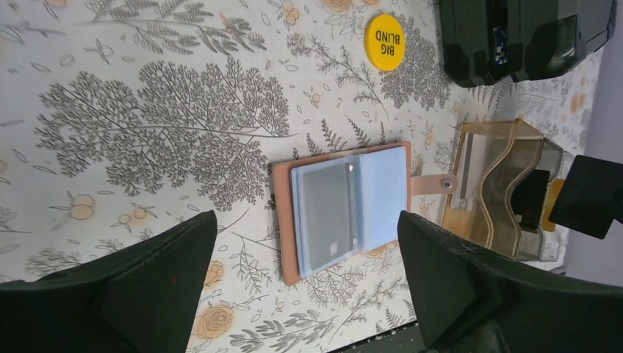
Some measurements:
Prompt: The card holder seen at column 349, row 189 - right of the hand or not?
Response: Yes.

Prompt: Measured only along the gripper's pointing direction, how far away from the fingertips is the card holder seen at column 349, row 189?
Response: About 3.7 inches.

